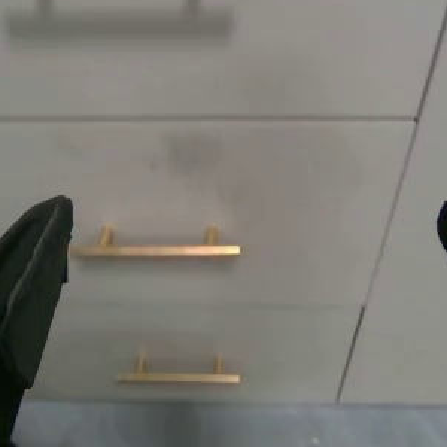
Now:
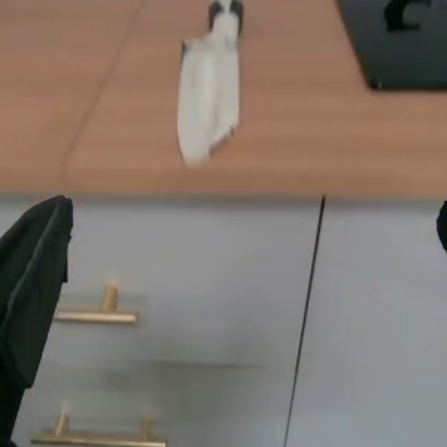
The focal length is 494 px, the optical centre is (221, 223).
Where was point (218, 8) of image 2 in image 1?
out of view
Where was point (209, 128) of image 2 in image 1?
out of view
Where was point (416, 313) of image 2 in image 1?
out of view
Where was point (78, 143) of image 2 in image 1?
out of view
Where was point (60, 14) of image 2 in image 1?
out of view
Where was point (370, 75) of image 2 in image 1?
out of view
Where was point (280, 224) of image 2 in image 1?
out of view
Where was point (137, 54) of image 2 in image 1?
out of view
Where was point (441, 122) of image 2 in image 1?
out of view
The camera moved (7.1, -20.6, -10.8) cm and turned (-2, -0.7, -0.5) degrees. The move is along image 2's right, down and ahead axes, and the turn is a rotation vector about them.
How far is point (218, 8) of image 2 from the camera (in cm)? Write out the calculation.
Same point in image 1: out of view, so can't triangulate
Estimated depth ≈ 39.9 cm
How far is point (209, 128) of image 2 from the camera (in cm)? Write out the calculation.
Same point in image 1: out of view, so can't triangulate
Estimated depth ≈ 28.8 cm
